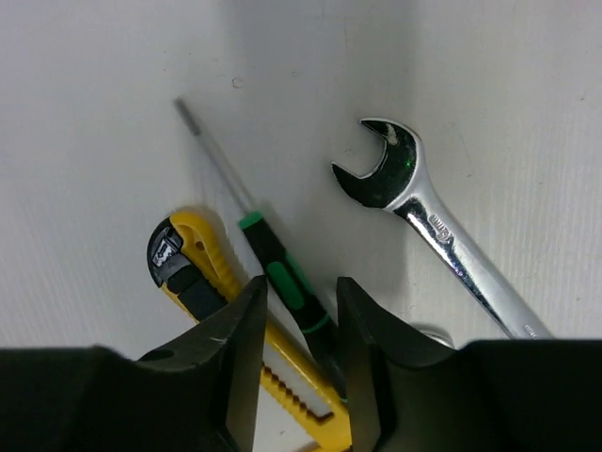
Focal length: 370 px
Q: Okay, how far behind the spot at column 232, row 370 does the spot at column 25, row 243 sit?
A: The difference in camera distance, the spot at column 25, row 243 minus the spot at column 232, row 370, is 0.074 m.
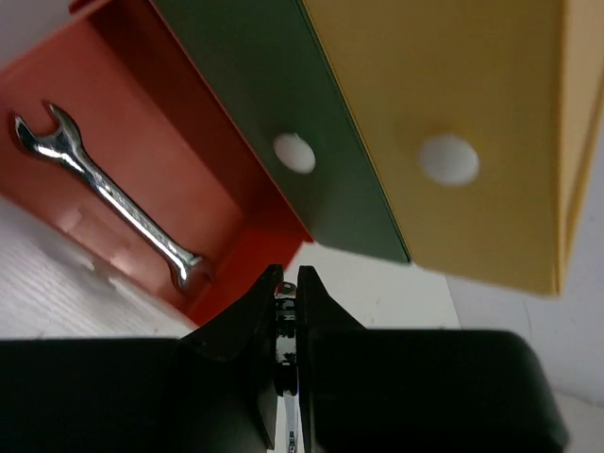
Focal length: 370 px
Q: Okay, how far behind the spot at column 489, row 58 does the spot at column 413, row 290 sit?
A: The difference in camera distance, the spot at column 413, row 290 minus the spot at column 489, row 58, is 0.496 m.
